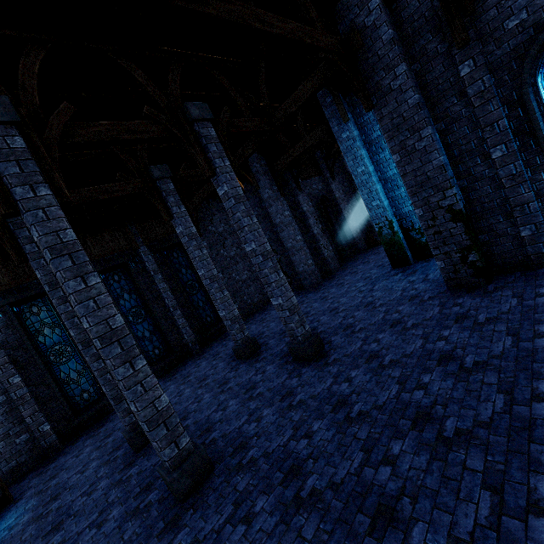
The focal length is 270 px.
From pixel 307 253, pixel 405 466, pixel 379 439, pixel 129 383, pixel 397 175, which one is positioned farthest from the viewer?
pixel 307 253

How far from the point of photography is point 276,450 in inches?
188

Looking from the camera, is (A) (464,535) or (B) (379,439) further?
(B) (379,439)

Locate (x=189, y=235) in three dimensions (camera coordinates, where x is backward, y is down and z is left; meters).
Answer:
(-9.31, -1.24, 2.81)

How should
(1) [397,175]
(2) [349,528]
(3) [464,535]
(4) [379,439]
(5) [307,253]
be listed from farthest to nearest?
(5) [307,253]
(1) [397,175]
(4) [379,439]
(2) [349,528]
(3) [464,535]

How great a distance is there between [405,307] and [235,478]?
6.00 meters

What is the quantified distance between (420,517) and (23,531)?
8.29 meters

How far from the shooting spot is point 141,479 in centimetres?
579

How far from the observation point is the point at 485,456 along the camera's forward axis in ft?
10.4

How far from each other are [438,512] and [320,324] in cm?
671

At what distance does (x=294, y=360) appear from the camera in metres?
7.72

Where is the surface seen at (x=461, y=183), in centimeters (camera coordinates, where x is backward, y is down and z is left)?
(-681, -222, -476)

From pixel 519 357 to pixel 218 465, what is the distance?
5497mm

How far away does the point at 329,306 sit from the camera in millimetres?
10977

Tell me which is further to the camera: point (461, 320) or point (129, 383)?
point (461, 320)

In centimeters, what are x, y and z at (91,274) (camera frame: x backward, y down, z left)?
(-459, 4, 305)

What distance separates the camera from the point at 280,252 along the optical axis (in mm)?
16203

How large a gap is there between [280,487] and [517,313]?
213 inches

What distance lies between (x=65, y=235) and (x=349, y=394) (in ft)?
19.1

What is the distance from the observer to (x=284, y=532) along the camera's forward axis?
341cm

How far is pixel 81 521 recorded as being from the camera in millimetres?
5406

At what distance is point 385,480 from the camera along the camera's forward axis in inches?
135

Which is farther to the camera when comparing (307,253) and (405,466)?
(307,253)
